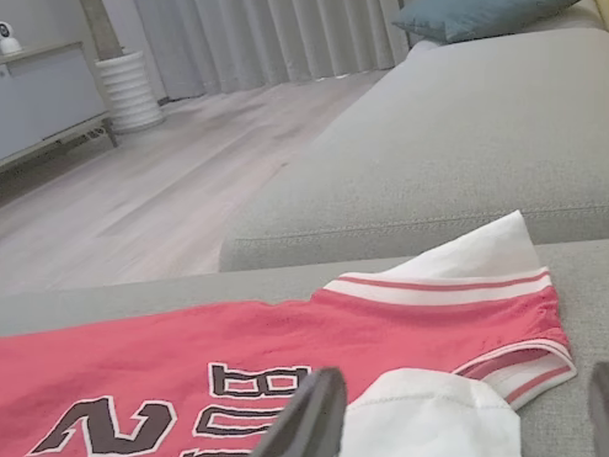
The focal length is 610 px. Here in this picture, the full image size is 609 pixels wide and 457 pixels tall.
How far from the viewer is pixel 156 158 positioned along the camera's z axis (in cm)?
298.1

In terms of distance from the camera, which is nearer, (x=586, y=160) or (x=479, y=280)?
(x=479, y=280)

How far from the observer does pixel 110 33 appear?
3.688 meters

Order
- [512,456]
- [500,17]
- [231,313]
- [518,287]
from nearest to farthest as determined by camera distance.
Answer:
[512,456]
[518,287]
[231,313]
[500,17]

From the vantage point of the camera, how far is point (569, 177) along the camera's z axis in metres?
0.613

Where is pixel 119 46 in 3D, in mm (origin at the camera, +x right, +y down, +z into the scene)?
(-937, -941, 3738)

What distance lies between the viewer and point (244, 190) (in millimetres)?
2183

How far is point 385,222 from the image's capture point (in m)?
0.665

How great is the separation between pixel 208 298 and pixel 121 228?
166.6 centimetres

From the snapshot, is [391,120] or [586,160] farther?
[391,120]

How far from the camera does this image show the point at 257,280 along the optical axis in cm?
52.7

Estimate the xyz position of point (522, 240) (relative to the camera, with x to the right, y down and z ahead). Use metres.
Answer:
(0.128, 0.005, 0.350)

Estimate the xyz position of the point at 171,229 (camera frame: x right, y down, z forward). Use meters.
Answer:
(-0.382, 0.012, 1.982)

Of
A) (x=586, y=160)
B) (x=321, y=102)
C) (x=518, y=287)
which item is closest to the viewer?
(x=518, y=287)

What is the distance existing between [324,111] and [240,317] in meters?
2.789

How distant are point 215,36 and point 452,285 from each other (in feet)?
13.529

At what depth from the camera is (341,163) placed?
798mm

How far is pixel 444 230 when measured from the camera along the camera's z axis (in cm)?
63.1

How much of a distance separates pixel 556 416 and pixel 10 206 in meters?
2.793

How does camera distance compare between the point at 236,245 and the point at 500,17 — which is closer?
the point at 236,245

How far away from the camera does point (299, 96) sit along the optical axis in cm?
360.0

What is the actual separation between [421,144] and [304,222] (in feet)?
0.615

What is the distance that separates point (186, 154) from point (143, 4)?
6.060 ft
